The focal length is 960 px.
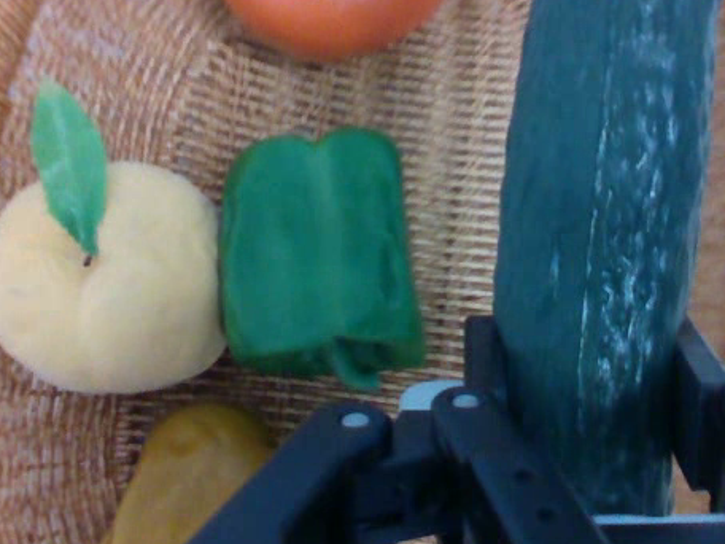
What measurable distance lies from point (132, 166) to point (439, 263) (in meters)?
0.115

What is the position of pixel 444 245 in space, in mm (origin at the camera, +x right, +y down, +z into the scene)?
(31, -10, 359)

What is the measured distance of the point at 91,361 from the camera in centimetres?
30.3

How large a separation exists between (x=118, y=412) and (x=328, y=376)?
0.085m

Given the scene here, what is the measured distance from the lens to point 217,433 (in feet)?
1.036

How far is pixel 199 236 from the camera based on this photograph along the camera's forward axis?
1.012ft

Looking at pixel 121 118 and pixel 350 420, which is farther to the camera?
pixel 121 118

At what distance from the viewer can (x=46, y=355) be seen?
0.991ft

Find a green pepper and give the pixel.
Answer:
[317, 268]

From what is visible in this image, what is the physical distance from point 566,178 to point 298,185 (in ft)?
0.535

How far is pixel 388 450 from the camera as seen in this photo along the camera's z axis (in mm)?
136

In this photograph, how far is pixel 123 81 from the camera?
1.210 ft

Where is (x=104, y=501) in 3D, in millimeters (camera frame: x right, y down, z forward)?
(-92, 82, 355)

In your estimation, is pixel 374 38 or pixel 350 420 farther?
pixel 374 38

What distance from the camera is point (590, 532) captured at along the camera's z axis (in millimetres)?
99

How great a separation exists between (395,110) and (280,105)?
0.146ft

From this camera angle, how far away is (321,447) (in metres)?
0.129

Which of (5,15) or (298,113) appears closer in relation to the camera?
(5,15)
